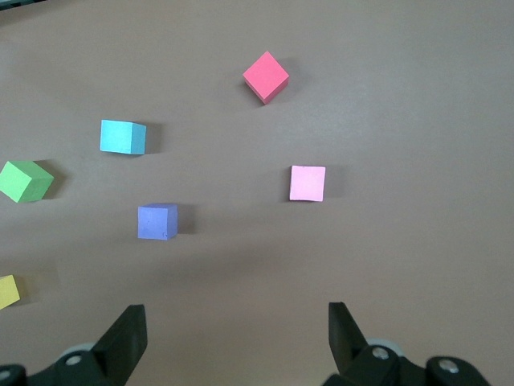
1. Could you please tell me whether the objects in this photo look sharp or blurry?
They look fairly sharp.
2. Do I correct left or right to get aligned with the purple block at pixel (157, 221)? Return JSON.
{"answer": "left"}
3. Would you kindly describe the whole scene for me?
Several brightly coloured blocks are spread out over a plain grey-brown surface, in pink, light blue, green, blue-purple and yellow. Two black gripper fingers reach in from the bottom of the photo. The right side of the surface is mostly empty.
4. I need the approach-axis distance from the fingertips to the purple block at pixel (157, 221). I need it in centimetres. Roughly is fine. Return JSON.
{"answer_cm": 40}
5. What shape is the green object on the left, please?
The green object is shaped like a cube.
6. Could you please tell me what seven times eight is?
Fifty-six.
